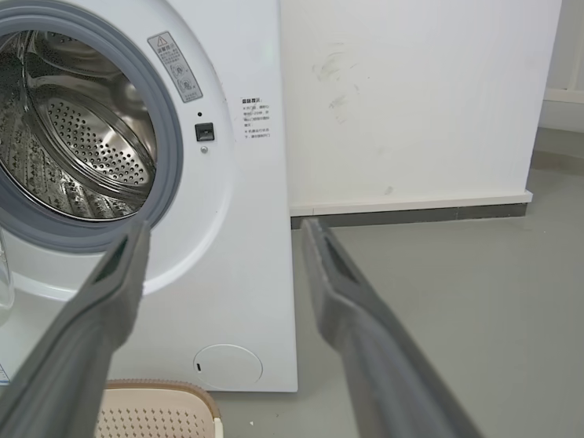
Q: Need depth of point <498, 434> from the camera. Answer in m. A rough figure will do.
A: The camera is 0.63 m from point <498, 434>.
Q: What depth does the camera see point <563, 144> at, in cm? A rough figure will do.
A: 152 cm from the camera.
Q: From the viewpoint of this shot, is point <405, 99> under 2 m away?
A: yes
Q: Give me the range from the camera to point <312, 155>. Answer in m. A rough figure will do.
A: It's about 1.09 m away.
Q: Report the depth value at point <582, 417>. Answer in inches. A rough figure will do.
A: It's roughly 26 in from the lens.
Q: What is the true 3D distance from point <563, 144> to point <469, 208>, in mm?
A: I'd say 600 mm.
